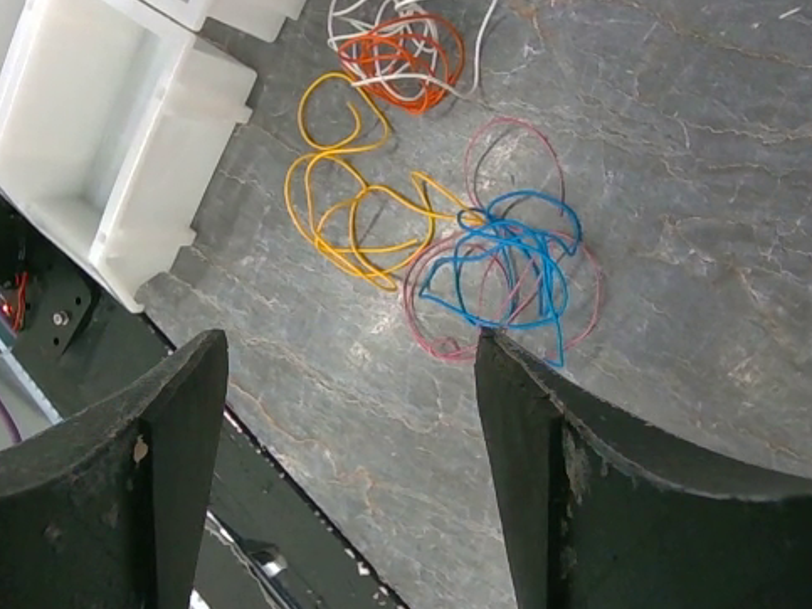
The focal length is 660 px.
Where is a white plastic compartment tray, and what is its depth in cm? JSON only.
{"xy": [116, 113], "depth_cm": 46.1}
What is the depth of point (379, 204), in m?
0.376
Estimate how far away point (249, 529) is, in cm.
42.5
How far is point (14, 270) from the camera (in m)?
0.494
